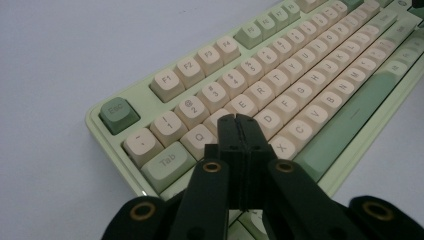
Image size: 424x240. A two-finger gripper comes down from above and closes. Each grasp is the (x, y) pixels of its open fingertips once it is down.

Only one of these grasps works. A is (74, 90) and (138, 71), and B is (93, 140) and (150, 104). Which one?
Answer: B

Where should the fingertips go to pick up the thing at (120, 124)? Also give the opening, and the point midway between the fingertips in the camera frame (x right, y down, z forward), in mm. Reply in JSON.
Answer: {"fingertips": [[96, 130], [140, 103]], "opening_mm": 31, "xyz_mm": [-58, -2, 137]}

